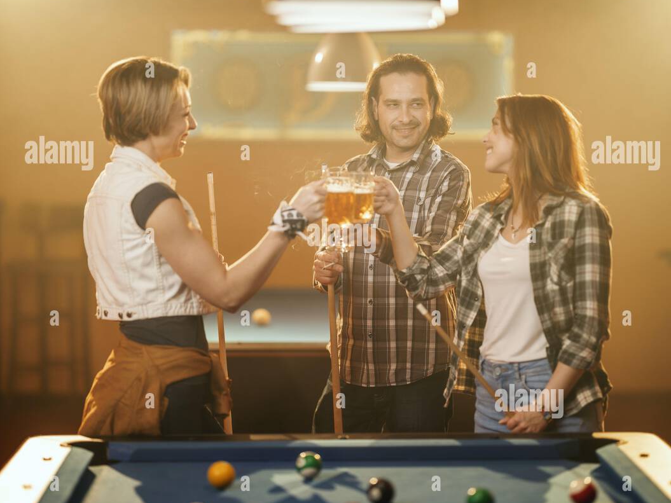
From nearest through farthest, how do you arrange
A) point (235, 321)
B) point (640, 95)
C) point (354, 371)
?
1. point (354, 371)
2. point (235, 321)
3. point (640, 95)

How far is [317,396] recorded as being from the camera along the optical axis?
3.51 m

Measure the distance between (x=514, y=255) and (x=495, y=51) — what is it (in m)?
3.51

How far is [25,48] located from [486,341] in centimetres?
415

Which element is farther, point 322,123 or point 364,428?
point 322,123

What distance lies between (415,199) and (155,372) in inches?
48.1

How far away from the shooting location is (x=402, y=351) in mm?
3030

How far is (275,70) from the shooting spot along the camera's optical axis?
5.78 metres

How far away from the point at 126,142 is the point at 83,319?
3.40m

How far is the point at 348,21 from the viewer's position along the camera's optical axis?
2.16 metres

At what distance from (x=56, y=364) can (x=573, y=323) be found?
3887 millimetres

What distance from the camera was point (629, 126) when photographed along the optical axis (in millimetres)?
5513

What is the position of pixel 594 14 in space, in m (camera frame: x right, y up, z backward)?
(1.64, 1.50, -5.49)

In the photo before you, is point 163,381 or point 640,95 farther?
point 640,95

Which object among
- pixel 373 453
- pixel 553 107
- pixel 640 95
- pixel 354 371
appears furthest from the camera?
pixel 640 95

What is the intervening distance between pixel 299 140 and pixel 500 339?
3.56 meters

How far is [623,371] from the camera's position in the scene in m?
5.58

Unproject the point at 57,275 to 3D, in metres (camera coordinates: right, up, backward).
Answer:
(-1.78, -0.15, -5.53)

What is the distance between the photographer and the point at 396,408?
9.98ft

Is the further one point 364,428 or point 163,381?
point 364,428

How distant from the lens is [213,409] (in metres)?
2.37

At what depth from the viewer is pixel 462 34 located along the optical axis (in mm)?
5679

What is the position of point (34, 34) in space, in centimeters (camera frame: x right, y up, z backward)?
(-190, 137, -549)
